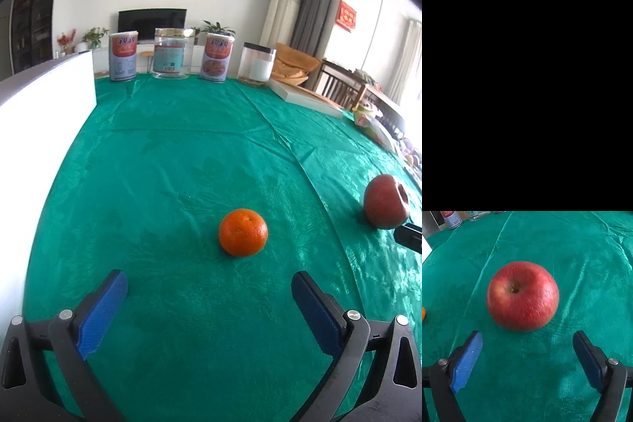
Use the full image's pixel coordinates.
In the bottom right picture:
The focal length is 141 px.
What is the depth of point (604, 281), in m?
0.158
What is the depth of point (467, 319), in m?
0.174
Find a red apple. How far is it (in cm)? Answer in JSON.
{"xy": [522, 296], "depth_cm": 11.3}
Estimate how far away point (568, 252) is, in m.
0.207
